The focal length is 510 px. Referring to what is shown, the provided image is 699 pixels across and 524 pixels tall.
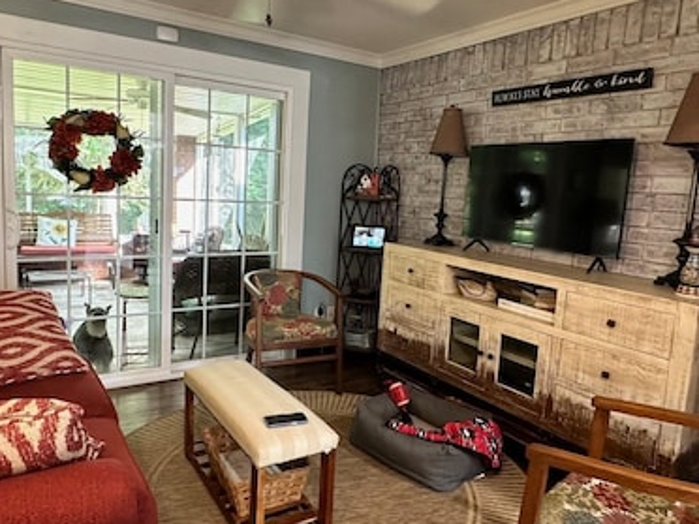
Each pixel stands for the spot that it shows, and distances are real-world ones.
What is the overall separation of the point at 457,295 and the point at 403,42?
189 cm

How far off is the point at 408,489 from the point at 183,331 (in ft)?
6.45

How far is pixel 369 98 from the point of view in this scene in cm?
408

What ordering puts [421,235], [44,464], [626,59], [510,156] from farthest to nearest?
[421,235] > [510,156] > [626,59] > [44,464]

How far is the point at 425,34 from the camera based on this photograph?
11.2ft

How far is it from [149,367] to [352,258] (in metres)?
1.70

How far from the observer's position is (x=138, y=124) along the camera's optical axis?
10.4ft

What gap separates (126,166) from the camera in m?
2.80

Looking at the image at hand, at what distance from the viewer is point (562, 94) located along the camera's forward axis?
2.80m

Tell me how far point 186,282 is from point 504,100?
238cm

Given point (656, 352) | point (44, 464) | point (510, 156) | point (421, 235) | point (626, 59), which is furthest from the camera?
point (421, 235)

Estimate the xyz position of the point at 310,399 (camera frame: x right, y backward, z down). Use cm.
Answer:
(-24, -317, 83)

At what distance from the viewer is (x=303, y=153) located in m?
3.74

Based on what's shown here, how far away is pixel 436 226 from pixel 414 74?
1.17m

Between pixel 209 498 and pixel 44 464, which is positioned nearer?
pixel 44 464

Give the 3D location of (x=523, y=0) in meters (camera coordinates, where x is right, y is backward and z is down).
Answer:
(0.93, -2.73, -1.42)

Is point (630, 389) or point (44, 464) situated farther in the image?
point (630, 389)

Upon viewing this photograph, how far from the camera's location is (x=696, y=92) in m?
2.13

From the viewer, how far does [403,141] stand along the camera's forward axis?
394 cm

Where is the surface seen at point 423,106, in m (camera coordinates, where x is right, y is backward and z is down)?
(0.54, -3.73, -1.16)

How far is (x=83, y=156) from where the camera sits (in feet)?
9.46

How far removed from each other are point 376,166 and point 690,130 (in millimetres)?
2392

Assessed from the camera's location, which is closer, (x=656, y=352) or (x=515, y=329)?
(x=656, y=352)
